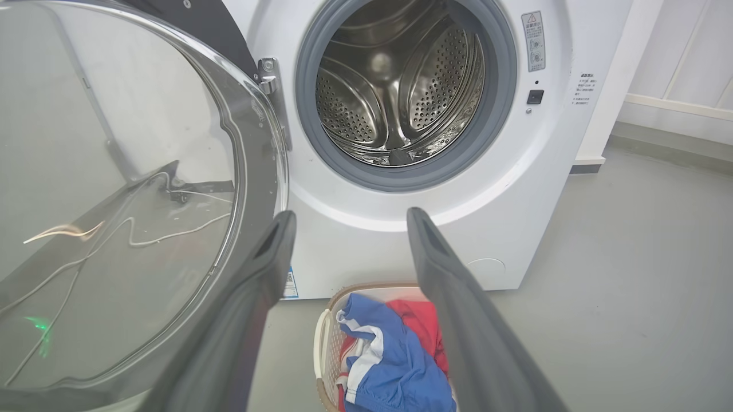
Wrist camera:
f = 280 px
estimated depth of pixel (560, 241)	0.842 metres.
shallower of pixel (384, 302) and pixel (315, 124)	Pixel (315, 124).
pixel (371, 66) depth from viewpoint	0.750 metres.
